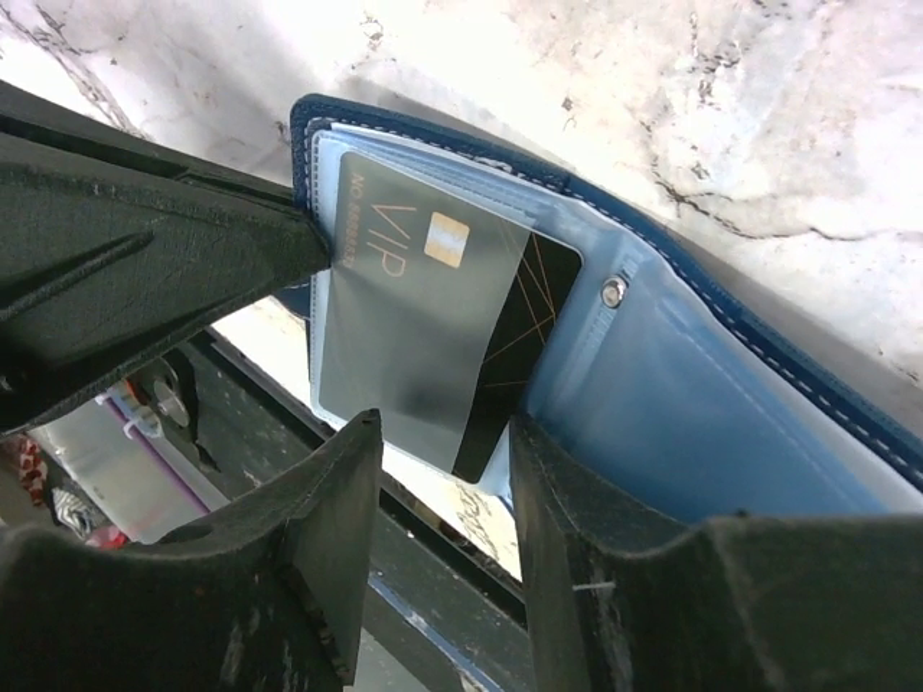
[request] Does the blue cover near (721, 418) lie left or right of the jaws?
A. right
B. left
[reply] A.
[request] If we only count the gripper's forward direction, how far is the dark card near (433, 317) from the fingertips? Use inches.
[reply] 0.4 inches
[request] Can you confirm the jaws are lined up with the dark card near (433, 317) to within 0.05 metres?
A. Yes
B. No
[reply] A.
